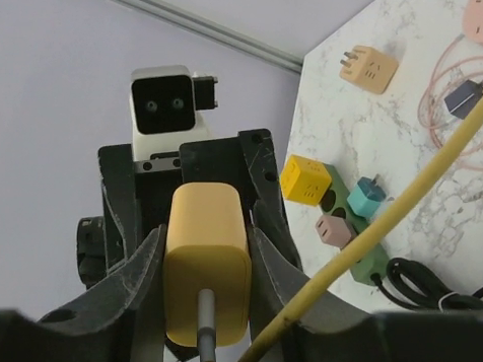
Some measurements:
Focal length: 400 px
Operator: Camera distance of the mustard-yellow plastic wall charger @ (x=206, y=257) (inches)? Round it.
Robot: about 4 in
Operator: Camera distance of the yellow plug @ (x=368, y=68) (inches)? Round it.
Robot: about 24 in
Operator: Camera distance of the green power strip @ (x=334, y=205) (inches)? Round it.
Robot: about 25 in
Operator: Based on this photo, what's the distance between the mustard-yellow plastic wall charger @ (x=206, y=257) and the yellow plug @ (x=368, y=68) (inches)? Round it.
Robot: about 23 in
